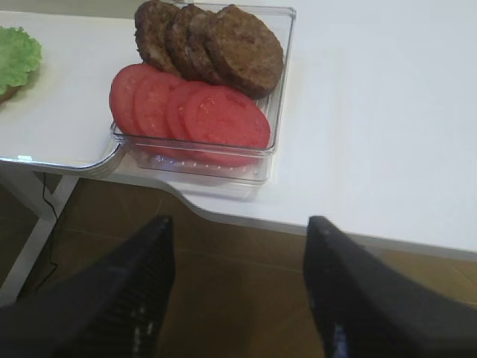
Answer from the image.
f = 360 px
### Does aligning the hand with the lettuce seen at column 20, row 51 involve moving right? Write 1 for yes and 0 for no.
0

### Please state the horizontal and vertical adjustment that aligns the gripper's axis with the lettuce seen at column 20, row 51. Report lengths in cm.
The gripper should go 23.1 cm left and 3.9 cm up.

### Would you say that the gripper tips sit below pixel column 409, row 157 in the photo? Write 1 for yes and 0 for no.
1.

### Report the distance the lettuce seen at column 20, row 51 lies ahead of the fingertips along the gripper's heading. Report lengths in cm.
30.5 cm in the pointing direction.

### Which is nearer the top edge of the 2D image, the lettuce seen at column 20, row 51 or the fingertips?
The lettuce seen at column 20, row 51 is closer to the top edge than the fingertips.

